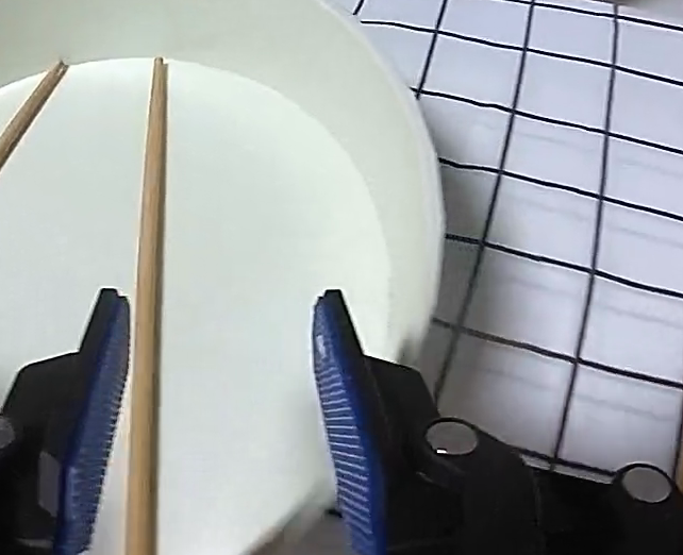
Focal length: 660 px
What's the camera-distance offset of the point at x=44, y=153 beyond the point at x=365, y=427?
The point at x=44, y=153 is farther by 17.7 cm.
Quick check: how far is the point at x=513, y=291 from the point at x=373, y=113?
8.9 cm
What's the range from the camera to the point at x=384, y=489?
Maybe 7.9 cm.
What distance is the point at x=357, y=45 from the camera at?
I'd estimate 21.2 cm.
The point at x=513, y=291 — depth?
Looks like 24.9 cm.
